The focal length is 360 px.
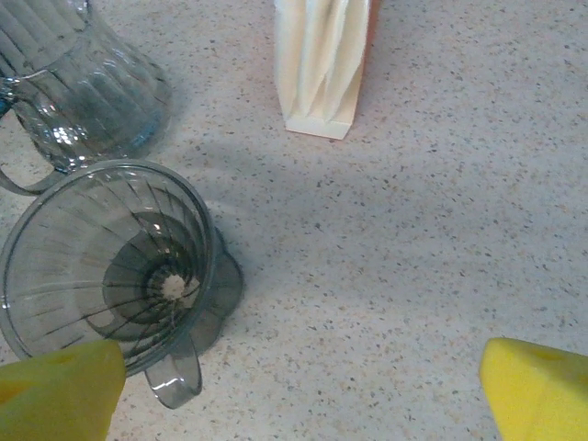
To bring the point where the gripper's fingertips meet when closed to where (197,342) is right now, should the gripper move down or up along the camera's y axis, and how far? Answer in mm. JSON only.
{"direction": "down", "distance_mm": 36}

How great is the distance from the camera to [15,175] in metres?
0.282

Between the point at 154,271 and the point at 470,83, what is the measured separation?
10.73 inches

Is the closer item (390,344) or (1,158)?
(390,344)

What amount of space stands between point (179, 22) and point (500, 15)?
276mm

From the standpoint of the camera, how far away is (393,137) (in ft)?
0.878

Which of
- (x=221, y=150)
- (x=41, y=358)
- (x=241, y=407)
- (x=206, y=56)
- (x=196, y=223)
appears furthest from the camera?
(x=206, y=56)

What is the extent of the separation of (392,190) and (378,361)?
0.115m

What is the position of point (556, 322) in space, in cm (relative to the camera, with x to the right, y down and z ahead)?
(16.0, 6.1, 21.9)

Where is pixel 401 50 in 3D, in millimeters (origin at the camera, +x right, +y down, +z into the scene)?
(87, -143, 293)

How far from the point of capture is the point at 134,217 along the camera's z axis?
205mm

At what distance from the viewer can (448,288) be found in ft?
0.754

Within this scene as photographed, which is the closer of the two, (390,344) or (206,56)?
(390,344)

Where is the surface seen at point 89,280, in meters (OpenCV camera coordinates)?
(-0.116, 0.032, 0.201)

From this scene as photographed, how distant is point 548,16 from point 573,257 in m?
0.205

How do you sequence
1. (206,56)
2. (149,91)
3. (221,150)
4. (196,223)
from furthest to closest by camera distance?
(206,56), (221,150), (149,91), (196,223)

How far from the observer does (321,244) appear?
0.245m

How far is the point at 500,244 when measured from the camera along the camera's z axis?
0.776ft

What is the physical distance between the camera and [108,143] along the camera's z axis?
9.57 inches

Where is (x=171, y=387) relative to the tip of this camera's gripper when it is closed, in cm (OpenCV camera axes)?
(-5.6, 3.7, 6.3)

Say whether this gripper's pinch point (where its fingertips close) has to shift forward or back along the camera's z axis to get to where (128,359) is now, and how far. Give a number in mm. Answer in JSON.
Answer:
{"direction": "forward", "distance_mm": 65}

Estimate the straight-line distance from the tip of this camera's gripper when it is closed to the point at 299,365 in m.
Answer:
0.139

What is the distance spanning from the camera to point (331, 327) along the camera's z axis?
227 mm

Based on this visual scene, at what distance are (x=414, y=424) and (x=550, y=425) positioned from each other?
0.520 ft

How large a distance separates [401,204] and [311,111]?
0.091m

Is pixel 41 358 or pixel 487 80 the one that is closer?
pixel 41 358

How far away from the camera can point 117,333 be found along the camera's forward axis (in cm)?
18.8
